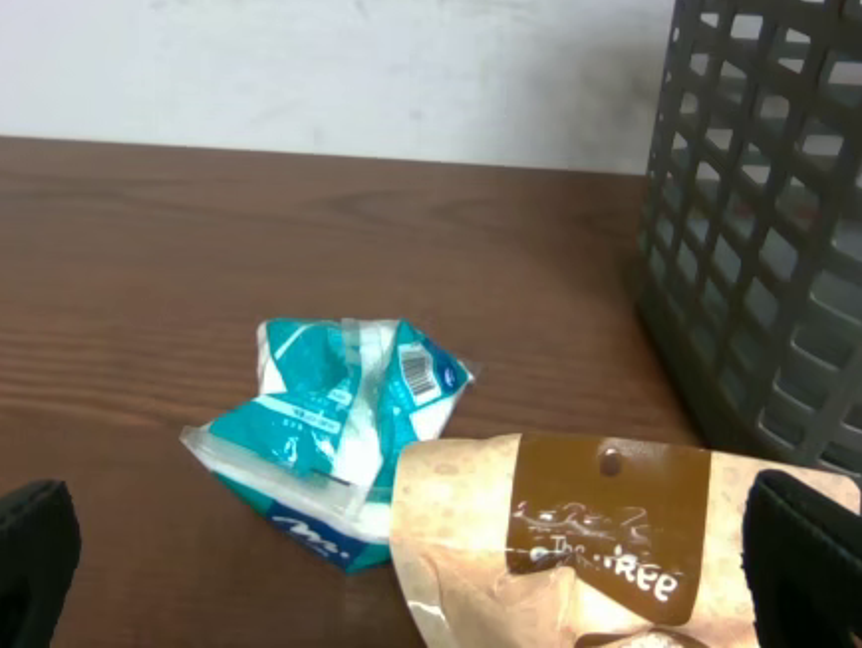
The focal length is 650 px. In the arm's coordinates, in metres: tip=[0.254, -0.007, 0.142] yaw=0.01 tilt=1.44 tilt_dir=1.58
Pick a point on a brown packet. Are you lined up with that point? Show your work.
Brown packet: pixel (569, 541)
Going straight down, the gripper lands: below the picture
Offset right in the picture: about 0.073 m
Offset up in the picture: about 0.079 m
Picture right, in the arm's axes = (cos(yaw), sin(yaw)) = (cos(0.01), sin(0.01)) = (1.000, 0.010)
Picture up, in the arm's axes = (-sin(yaw), cos(yaw)) = (-0.010, 1.000)
Move = offset right * picture right + offset up * picture up = 0.073 * (1.000, 0.010) + 0.079 * (-0.010, 1.000) = (0.072, 0.080) m
Target = tip + move = (0.254, -0.007) + (0.072, 0.080) = (0.326, 0.073) m
Length of the move = sqrt(0.072^2 + 0.080^2) = 0.108 m
Lined up (within 0.02 m)? 0.108 >= 0.02, so no
